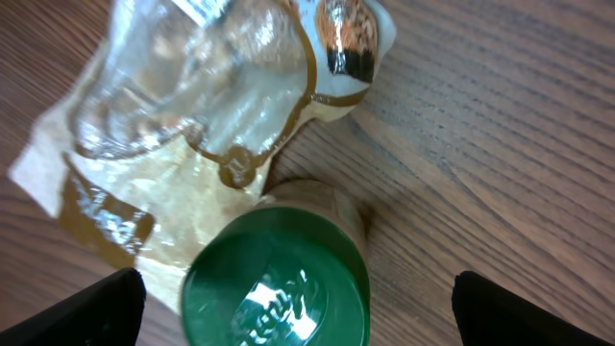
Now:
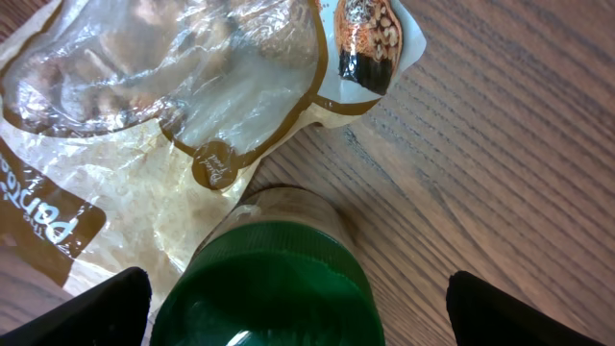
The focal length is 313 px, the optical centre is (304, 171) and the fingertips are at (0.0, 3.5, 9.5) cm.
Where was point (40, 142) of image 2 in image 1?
[100, 166]
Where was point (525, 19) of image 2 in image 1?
out of view
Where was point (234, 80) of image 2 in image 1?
[240, 92]
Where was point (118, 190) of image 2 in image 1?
[162, 197]
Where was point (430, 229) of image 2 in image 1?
[445, 204]
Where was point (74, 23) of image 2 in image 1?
[114, 69]
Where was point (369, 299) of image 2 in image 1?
[356, 268]
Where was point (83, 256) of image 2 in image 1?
[143, 253]
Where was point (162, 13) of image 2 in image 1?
[174, 48]
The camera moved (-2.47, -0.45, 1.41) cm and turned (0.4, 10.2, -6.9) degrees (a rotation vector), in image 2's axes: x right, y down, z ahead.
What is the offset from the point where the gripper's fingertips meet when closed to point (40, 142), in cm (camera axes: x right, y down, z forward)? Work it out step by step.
In image 1: (100, 166)
Lens distortion: small
Without the rotation = (100, 166) rotated by (-0.4, -10.2, 6.9) degrees = (12, 136)
Disparity in x = 12 - 40 = -28 px
Pixels from centre = 12 - 304 = -292 px
Depth = (focal length · move right - pixels from centre · move ahead) / disparity = (313 · (-2.47) - (-292) · 1.41) / (-28) = (-773.11 - (-411.72)) / (-28) = -361.39 / (-28) = 12.9 cm
Right of the camera = (x - centre x) · depth / focal length = (40 - 304) · 12.9 / 313 = -10.9 cm
Down from the camera = (y - centre y) · depth / focal length = (142 - 171) · 12.9 / 313 = -1.2 cm
From the fingertips = (right, down, depth) - fingertips = (-10.9, -1.2, 12.9) - (0.0, 3.5, 9.5) = (-10.9, -4.7, 3.4) cm
Is that point where the fingertips would close? no
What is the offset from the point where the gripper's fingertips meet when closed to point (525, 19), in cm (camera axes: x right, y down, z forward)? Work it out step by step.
In image 1: out of view, so can't triangulate
Depth by eye ≈ 15.3 cm
Right of the camera = (x - centre x) · depth / focal length = (525 - 304) · 15.3 / 313 = 10.8 cm
Down from the camera = (y - centre y) · depth / focal length = (19 - 171) · 15.3 / 313 = -7.4 cm
From the fingertips = (right, down, depth) - fingertips = (10.8, -7.4, 15.3) - (0.0, 3.5, 9.5) = (10.8, -10.9, 5.8) cm
Is that point where the fingertips would close? no
